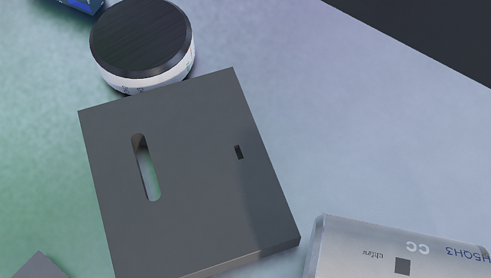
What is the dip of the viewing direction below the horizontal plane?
63°
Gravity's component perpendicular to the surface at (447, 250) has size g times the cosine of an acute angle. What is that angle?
34°
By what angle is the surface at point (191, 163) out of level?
0°
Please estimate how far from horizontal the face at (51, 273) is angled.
0°
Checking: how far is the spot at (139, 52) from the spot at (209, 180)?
5 in
